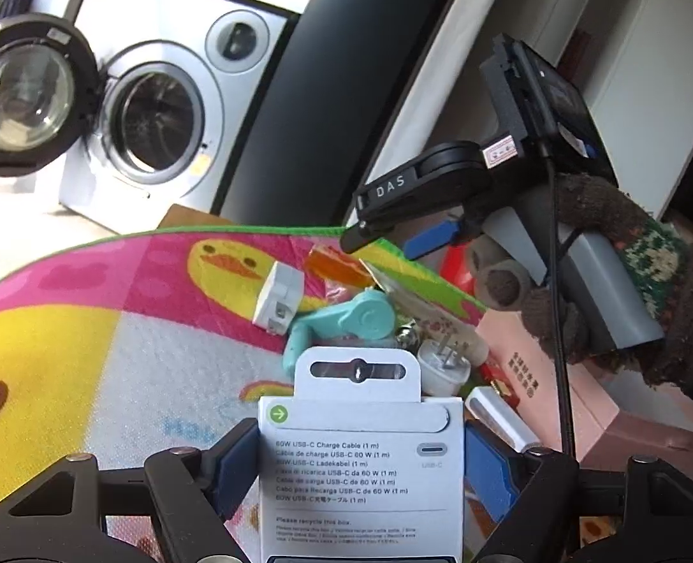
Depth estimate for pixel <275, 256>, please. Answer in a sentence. Relative to the camera, pixel <275, 256> sits at a depth of 41.8 cm.
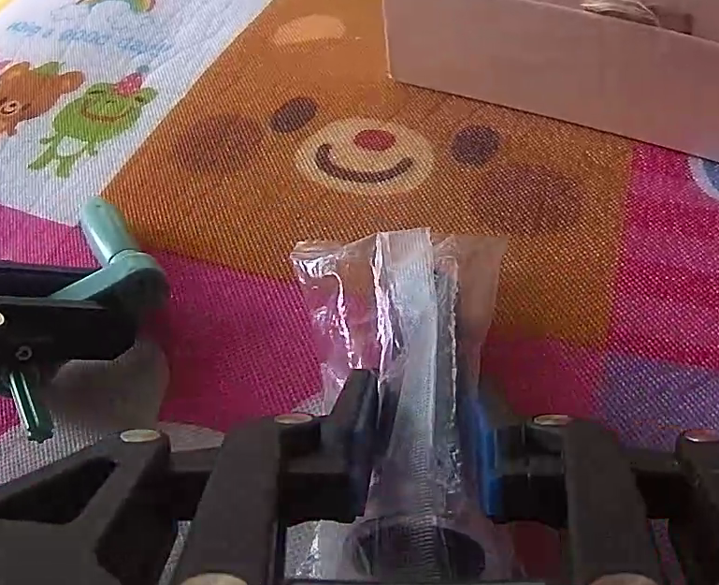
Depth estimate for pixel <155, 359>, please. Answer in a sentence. Relative to the camera, pixel <155, 359> sits at a depth of 21.5 cm.
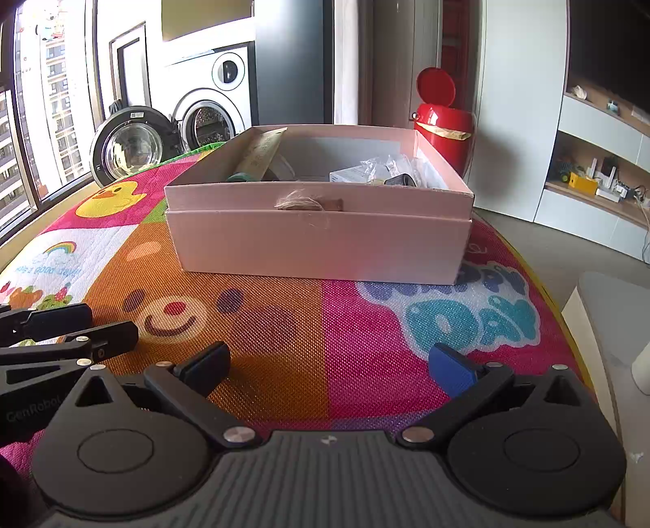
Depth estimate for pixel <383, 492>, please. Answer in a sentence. Relative to the camera, pixel <383, 492> sits at a depth of 4.1 cm.
